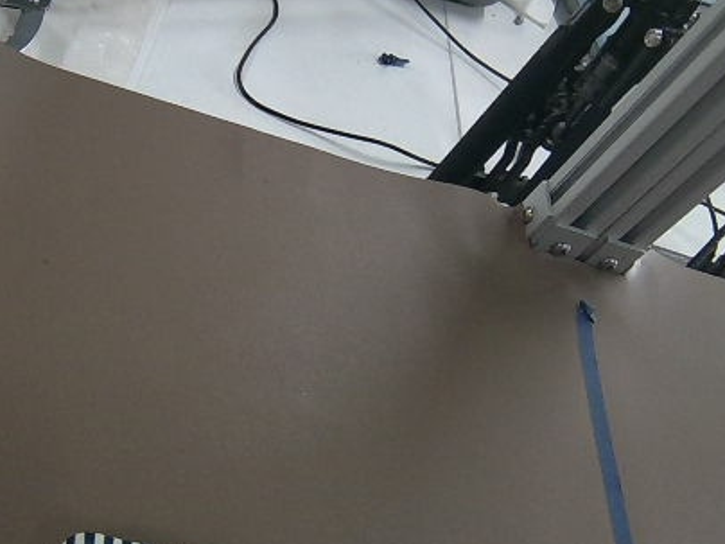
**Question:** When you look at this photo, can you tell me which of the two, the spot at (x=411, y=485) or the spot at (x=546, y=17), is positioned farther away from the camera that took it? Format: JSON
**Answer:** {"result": "spot at (x=546, y=17)"}

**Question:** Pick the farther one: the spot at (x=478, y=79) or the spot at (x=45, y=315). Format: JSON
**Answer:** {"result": "spot at (x=478, y=79)"}

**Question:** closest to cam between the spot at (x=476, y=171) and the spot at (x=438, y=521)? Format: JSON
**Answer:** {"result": "spot at (x=438, y=521)"}

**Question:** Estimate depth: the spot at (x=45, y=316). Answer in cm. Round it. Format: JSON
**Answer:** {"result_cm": 33}

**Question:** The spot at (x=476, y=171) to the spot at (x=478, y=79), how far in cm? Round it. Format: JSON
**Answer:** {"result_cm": 20}

